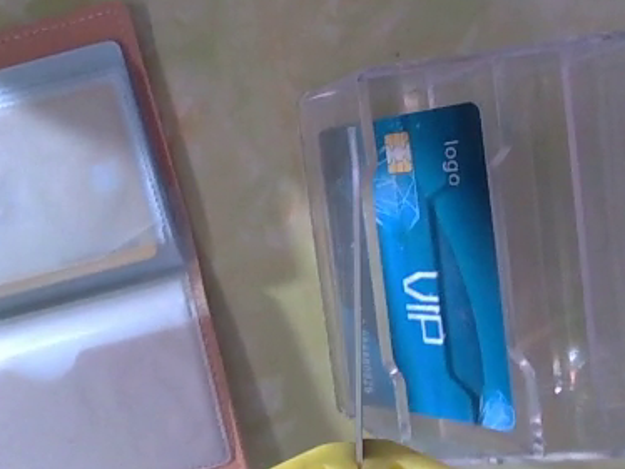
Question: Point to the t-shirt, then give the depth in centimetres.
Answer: I can't find the t-shirt in this picture.

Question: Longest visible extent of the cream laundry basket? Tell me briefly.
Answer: I can't find the cream laundry basket in this picture.

